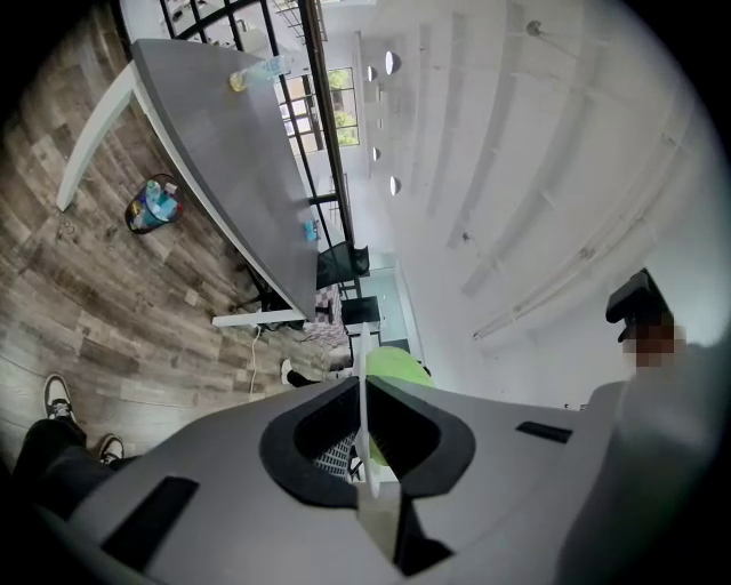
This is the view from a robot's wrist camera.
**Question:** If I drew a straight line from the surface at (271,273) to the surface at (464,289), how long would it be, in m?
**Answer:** Around 4.243 meters, point to point.

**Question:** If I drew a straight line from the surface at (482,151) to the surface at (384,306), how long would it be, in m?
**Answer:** Around 4.489 meters, point to point.

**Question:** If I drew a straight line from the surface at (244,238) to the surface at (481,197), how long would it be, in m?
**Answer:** Around 4.020 meters, point to point.

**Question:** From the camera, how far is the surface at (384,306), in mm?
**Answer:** Roughly 5160 millimeters from the viewpoint.

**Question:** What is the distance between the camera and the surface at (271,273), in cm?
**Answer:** Maybe 54.3 centimeters.

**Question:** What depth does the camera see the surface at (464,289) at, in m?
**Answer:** Roughly 3.797 meters from the viewpoint.

